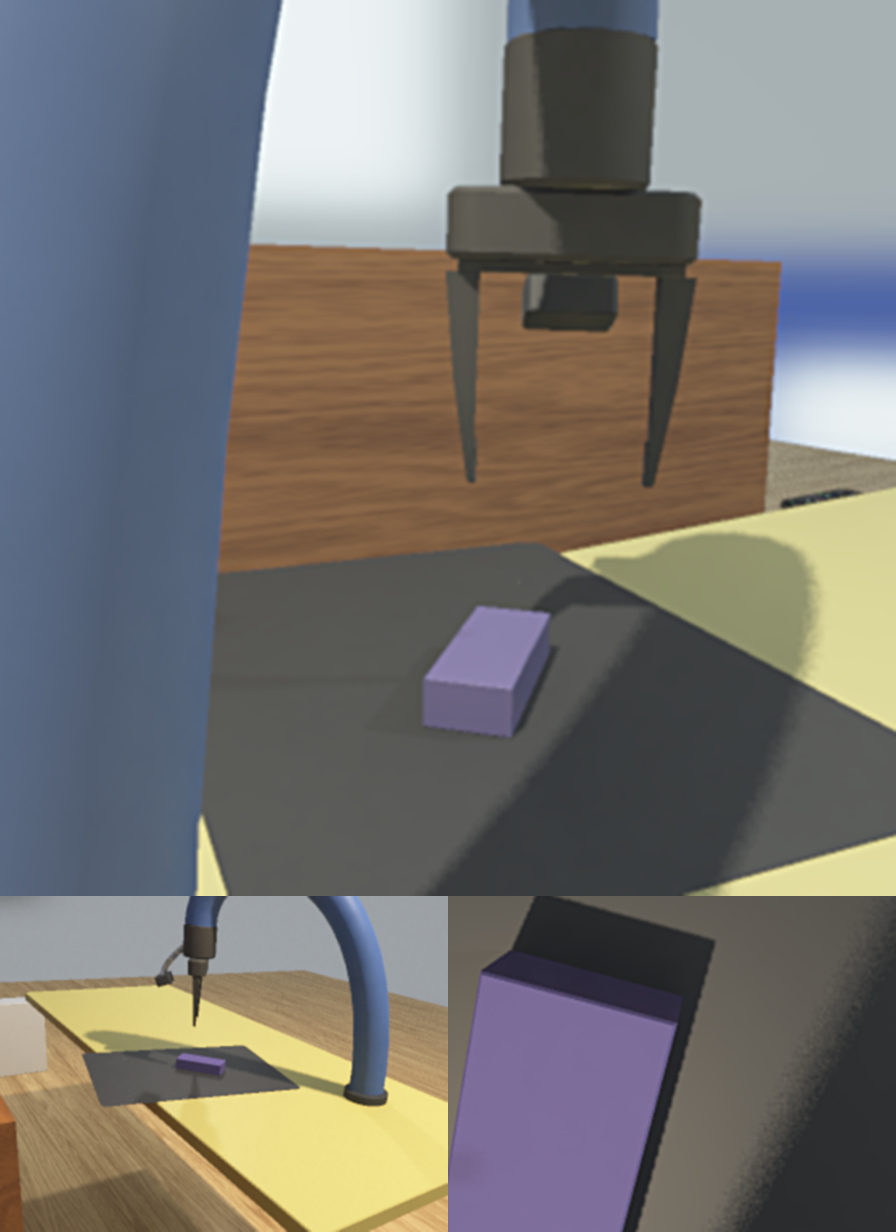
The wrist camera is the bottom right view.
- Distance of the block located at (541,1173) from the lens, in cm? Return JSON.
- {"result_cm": 17.3}
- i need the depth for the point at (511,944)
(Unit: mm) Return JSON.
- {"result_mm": 181}
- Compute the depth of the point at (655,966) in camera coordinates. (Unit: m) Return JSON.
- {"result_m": 0.180}
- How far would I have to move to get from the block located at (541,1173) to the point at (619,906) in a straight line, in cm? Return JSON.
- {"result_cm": 6.2}
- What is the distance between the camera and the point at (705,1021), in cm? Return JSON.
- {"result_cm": 18.4}
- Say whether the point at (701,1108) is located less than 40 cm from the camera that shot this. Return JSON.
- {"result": true}
